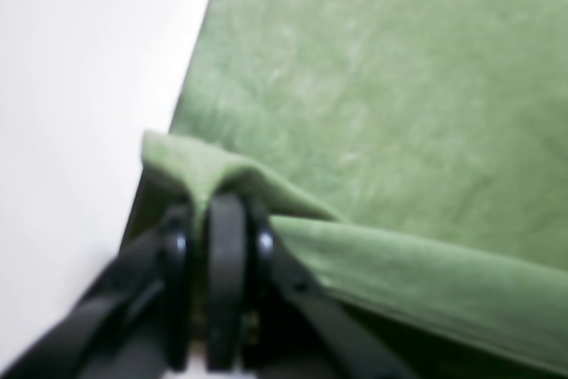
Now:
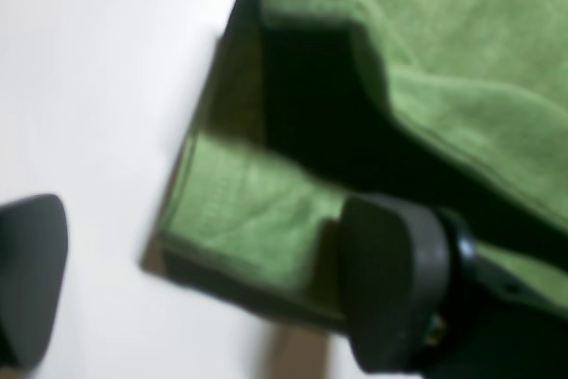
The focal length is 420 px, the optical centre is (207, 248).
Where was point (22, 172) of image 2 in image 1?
[31, 236]
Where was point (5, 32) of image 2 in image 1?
[19, 148]
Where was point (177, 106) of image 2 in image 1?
[131, 184]
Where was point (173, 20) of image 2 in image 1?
[126, 130]
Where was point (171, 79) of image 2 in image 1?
[127, 168]
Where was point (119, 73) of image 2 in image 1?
[92, 167]
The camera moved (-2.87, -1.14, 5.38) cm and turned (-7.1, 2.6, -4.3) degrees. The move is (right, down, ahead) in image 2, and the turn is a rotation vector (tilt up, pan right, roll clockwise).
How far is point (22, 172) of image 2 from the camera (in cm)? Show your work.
Match in image 1: (31, 236)
Lens distortion: small
With the camera's turn undone = (31, 236) rotated by (7.1, -2.6, 4.3) degrees = (9, 168)
Parallax in x = 9 - 22 = -13 px
Pixels from centre = 9 - 207 = -198 px
Depth = (focal length * move right - pixels from centre * move ahead) / parallax = (420 * (-2.87) - (-198) * 5.38) / (-13) = (-1205.4 - (-1065.24)) / (-13) = -140.16 / (-13) = 10.8 cm
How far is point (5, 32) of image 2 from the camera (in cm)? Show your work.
Match in image 1: (19, 148)
Lens distortion: small
With the camera's turn undone = (19, 148) rotated by (7.1, -2.6, 4.3) degrees = (-2, 72)
Parallax in y = 72 - 32 = 40 px
Pixels from centre = 72 - 248 = -176 px
Depth = (focal length * move down - pixels from centre * move ahead) / parallax = (420 * (-1.14) - (-176) * 5.38) / 40 = (-478.8 - (-946.88)) / 40 = 468.08 / 40 = 11.7 cm
